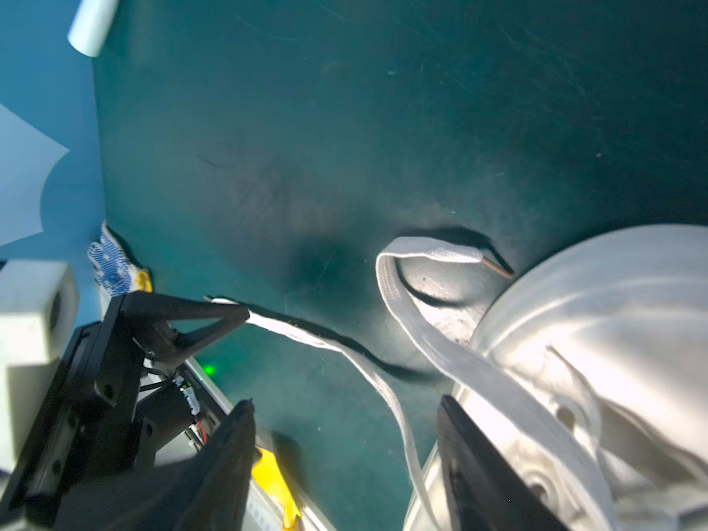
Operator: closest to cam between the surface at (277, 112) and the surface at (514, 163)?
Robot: The surface at (514, 163).
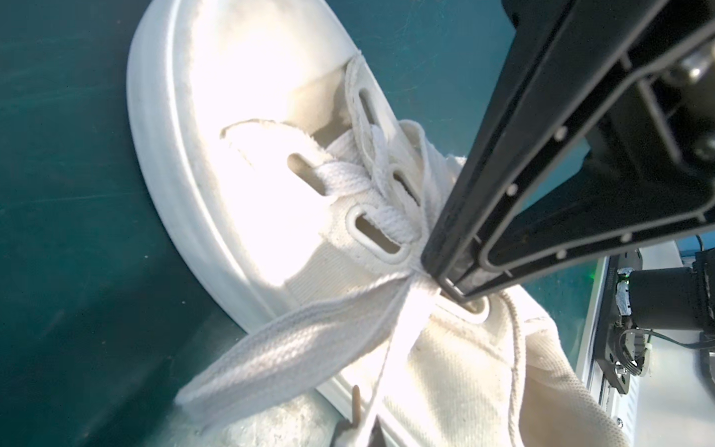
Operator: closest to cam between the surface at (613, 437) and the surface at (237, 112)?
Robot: The surface at (237, 112).
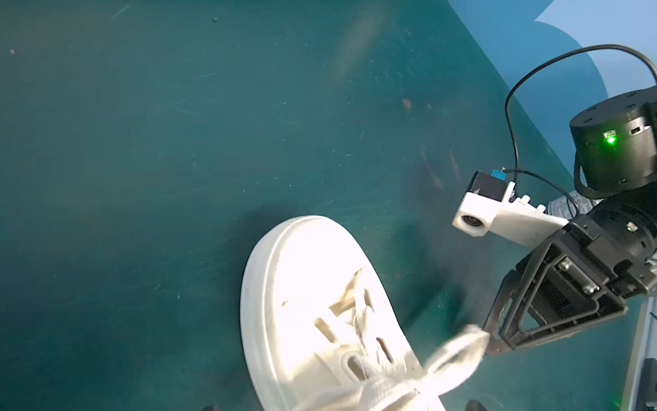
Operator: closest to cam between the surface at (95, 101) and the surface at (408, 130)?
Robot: The surface at (95, 101).
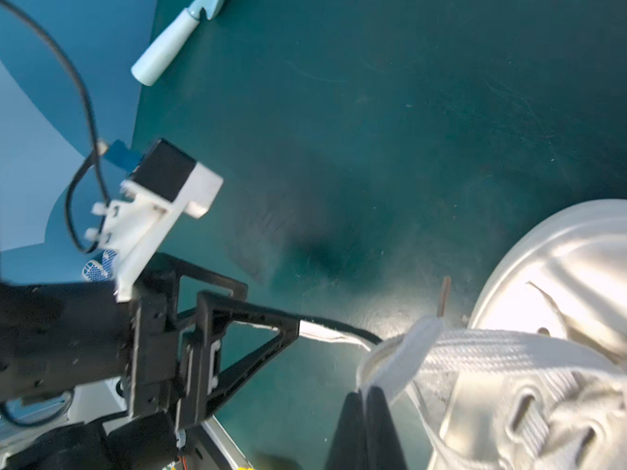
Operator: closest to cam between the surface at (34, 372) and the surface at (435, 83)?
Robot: The surface at (34, 372).
